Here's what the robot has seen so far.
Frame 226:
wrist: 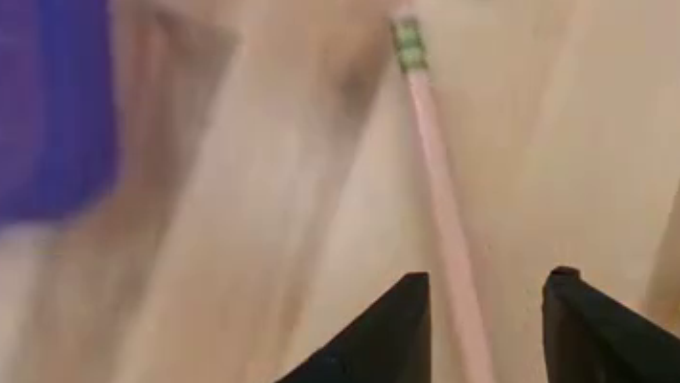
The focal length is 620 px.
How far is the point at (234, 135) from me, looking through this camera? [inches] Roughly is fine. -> 7 inches
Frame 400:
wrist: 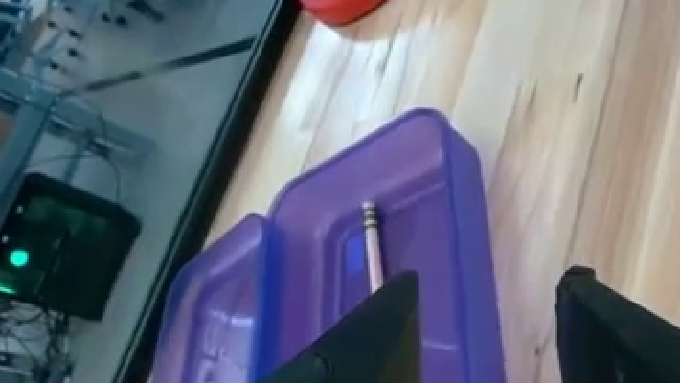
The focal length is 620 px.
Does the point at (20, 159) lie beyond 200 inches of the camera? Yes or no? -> no
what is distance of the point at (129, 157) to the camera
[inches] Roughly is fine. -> 126 inches
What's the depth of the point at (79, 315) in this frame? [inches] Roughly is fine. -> 106 inches
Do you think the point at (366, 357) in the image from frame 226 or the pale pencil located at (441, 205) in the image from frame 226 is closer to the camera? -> the point at (366, 357) in the image from frame 226
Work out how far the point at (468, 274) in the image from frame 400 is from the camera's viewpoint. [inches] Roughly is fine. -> 10 inches
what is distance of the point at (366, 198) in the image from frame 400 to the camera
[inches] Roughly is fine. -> 15 inches
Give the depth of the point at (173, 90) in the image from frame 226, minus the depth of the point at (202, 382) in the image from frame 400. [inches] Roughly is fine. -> -10 inches
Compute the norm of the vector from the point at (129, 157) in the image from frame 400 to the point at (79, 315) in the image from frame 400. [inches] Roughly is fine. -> 33 inches
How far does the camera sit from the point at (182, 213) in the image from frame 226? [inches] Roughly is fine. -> 7 inches
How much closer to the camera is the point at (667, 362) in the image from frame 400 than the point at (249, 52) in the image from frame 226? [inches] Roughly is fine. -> 5 inches
